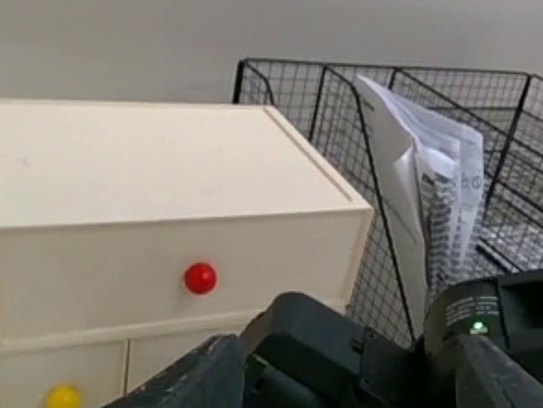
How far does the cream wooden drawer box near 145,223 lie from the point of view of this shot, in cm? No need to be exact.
It's roughly 42 cm from the lens.
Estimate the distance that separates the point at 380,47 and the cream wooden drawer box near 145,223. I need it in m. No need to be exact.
I get 0.51 m.
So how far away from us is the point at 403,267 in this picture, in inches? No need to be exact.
Close to 25 in.
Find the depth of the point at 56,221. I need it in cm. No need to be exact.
About 40 cm.
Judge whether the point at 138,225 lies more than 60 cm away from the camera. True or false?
False.
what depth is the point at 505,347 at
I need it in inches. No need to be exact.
Estimated at 11 in.
